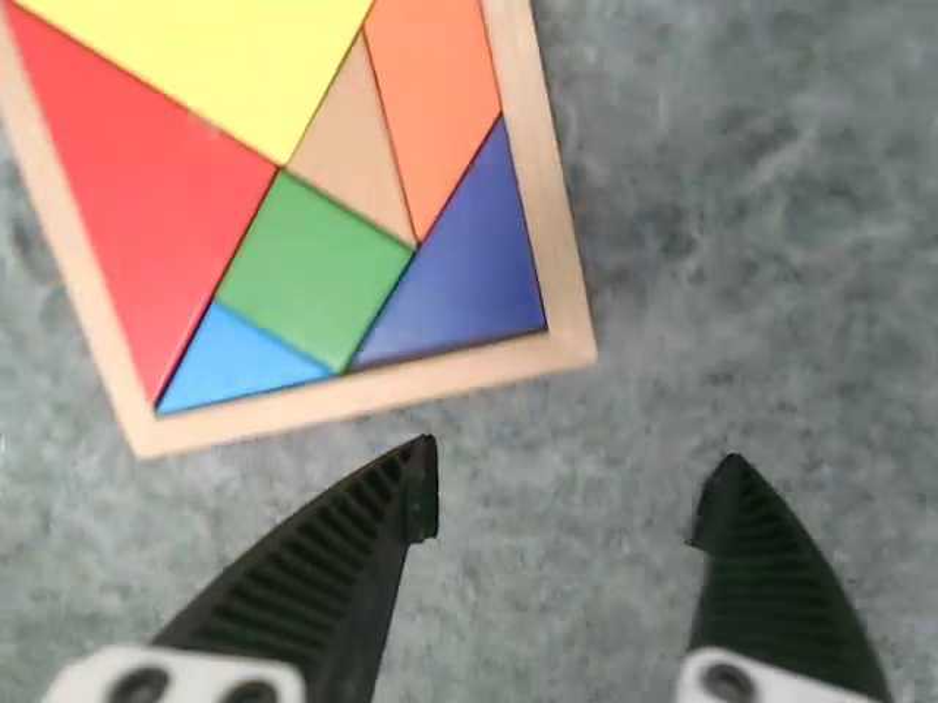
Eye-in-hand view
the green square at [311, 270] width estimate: 3.8 cm
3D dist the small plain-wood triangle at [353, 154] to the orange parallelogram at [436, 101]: 2.4 cm
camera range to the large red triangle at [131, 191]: 17.0 cm
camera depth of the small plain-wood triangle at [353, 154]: 16.3 cm
